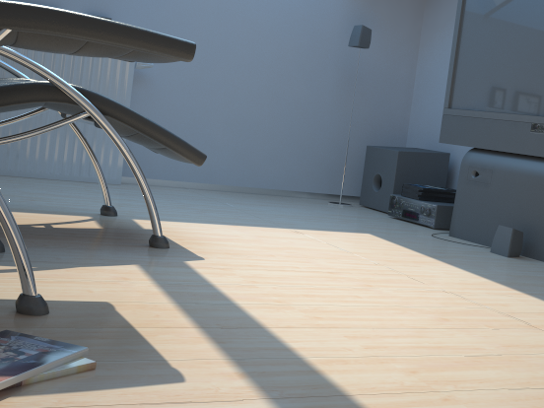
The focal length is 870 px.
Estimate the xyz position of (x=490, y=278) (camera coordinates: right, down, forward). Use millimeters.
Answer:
(861, 294, 3414)

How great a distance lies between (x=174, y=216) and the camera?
415cm

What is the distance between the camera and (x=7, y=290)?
2296 mm

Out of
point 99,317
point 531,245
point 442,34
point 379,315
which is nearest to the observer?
point 99,317

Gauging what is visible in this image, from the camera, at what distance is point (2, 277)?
2437 millimetres

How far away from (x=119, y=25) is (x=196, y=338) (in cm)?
78

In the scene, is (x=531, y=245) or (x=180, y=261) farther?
(x=531, y=245)

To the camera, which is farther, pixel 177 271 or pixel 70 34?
pixel 177 271

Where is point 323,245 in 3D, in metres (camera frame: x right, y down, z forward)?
(0.22, 0.18, 3.76)

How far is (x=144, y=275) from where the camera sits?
2685 mm

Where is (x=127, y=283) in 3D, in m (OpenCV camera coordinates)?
(-0.41, 0.23, 2.55)

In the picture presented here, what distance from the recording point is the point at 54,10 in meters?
2.07

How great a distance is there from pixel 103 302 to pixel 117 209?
6.25 feet

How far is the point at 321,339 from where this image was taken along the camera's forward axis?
2153 millimetres

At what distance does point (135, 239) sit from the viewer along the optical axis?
333 centimetres

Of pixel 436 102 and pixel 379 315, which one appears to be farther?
pixel 436 102

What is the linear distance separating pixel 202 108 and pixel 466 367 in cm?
374

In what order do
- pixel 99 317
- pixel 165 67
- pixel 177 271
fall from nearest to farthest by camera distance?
1. pixel 99 317
2. pixel 177 271
3. pixel 165 67

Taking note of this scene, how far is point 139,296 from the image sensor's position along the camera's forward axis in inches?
94.5

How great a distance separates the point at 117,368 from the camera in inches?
69.0

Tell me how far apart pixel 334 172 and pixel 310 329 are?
3804 millimetres

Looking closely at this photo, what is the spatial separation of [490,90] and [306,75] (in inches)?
61.8

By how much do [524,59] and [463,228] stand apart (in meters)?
0.94
